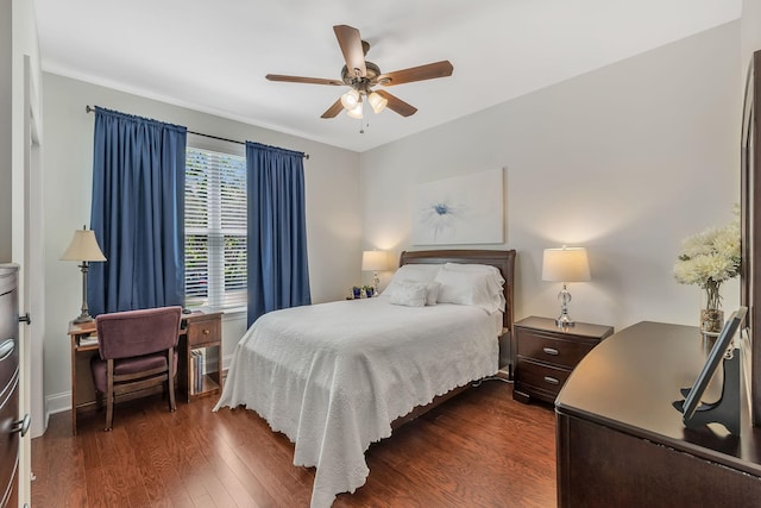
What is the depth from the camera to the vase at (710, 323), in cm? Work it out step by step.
Edge pixels: (712, 308), (712, 334)
Physical size across the line of sight ≈ 13.3 cm
Size in pixels = 334 - 308 = 26 px
Focal length ≈ 340 px
Depth = focal length * physical size / size in pixels = 340 * 13.3 / 26 = 173.9 cm
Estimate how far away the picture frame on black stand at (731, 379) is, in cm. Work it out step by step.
Edge pixels: (741, 306), (734, 436)
Physical size across the line of sight ≈ 29.6 cm
Size in pixels = sqrt((741 - 734)^2 + (436 - 306)^2) = 130 px
Depth = focal length * physical size / size in pixels = 340 * 29.6 / 130 = 77.4 cm
